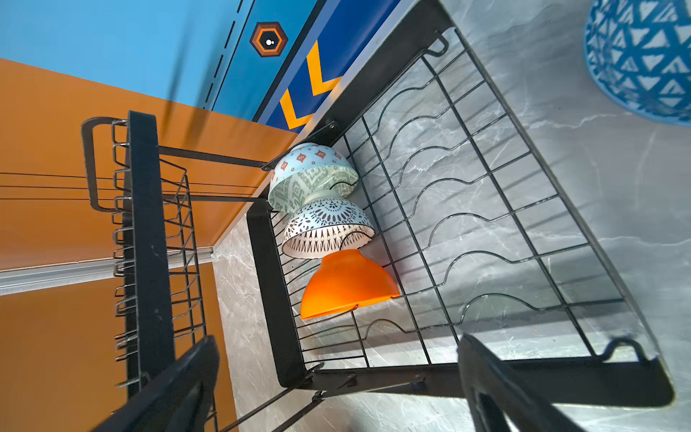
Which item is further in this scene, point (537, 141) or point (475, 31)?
point (475, 31)

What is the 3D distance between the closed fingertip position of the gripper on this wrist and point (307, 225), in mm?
162

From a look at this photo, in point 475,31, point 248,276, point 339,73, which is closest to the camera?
point 475,31

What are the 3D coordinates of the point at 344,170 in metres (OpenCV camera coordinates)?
(0.008, -0.044, 0.287)

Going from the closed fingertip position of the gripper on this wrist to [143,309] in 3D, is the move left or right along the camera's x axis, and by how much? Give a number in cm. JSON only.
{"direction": "left", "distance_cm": 11.7}

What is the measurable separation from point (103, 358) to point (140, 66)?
71.8 cm

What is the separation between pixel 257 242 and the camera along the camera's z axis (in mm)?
450

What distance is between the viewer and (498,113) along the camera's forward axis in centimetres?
22.0

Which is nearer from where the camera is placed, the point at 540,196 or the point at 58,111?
the point at 540,196

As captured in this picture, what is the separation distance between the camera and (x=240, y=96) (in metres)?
0.370

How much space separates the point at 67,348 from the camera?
594 mm

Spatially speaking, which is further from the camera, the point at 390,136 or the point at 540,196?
the point at 390,136

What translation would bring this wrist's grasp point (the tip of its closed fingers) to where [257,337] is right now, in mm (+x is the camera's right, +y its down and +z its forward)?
(-193, 240, 493)

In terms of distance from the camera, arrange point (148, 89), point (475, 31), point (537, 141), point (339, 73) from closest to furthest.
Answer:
1. point (537, 141)
2. point (475, 31)
3. point (148, 89)
4. point (339, 73)

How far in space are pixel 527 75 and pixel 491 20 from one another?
0.209ft

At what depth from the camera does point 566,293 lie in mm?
189

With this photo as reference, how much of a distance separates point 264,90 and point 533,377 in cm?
43.3

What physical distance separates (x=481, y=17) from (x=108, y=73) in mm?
411

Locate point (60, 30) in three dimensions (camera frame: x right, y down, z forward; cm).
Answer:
(-27.1, -16.5, 23.7)

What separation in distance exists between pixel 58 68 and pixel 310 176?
0.965 ft

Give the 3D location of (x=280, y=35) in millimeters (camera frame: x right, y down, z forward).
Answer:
(-73, -209, 311)

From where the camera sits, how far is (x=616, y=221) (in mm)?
172

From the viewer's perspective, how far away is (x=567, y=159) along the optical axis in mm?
190

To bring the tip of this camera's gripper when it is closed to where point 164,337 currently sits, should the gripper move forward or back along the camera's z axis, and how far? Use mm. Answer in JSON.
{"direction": "forward", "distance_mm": 54}

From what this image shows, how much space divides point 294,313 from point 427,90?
1.337 feet

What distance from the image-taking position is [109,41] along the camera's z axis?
0.257 m

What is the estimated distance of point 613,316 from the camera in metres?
0.173
